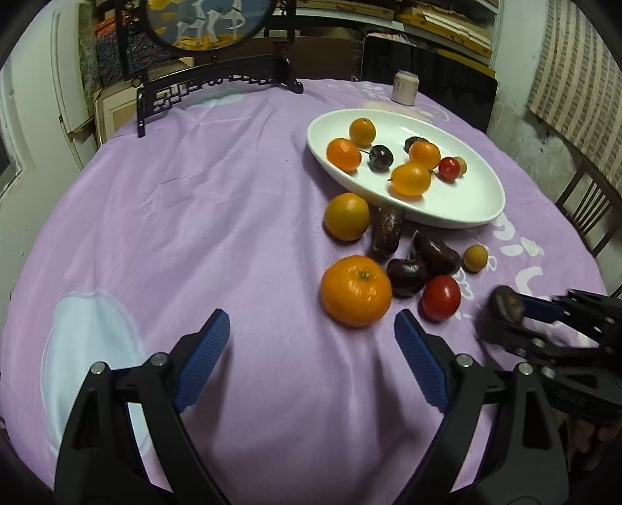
Prompt: how far away is the small pale jar at (404,87) from the camera in this shot
A. 472 mm B. 234 mm C. 952 mm D. 116 mm
Response: A

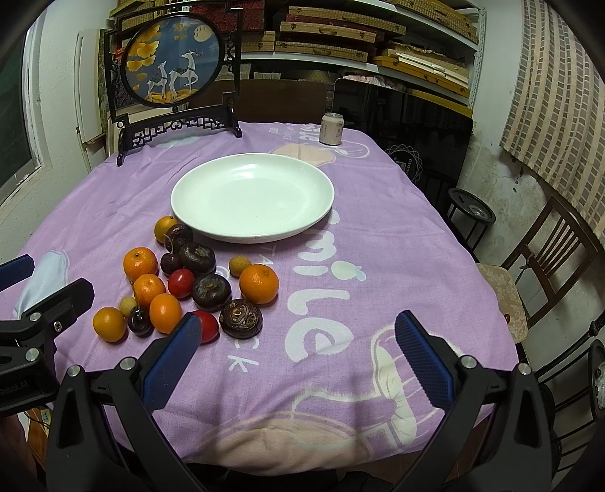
Prompt: how far away is the bare white plate at (189,204) from the camera in this shot
A. 332 mm B. 1162 mm C. 766 mm D. 504 mm
Response: A

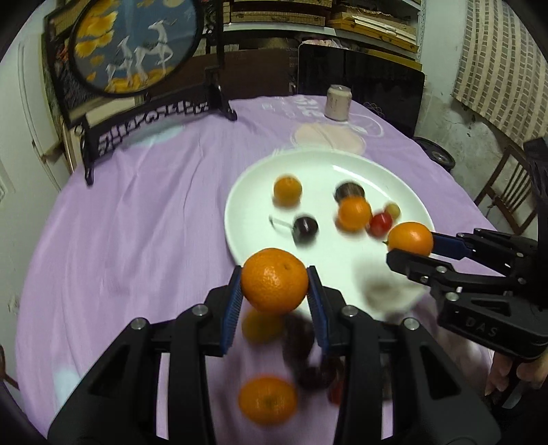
Prompt: how far away is the white plate at (247,191) from the camera in this shot
A. 425 mm B. 256 mm
Response: B

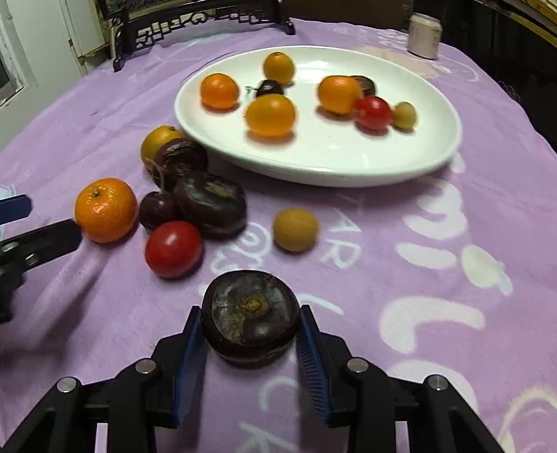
Prompt: how far away is the white oval plate at (428,147) from the camera in this shot
A. 1556 mm B. 780 mm C. 391 mm D. 196 mm
Response: D

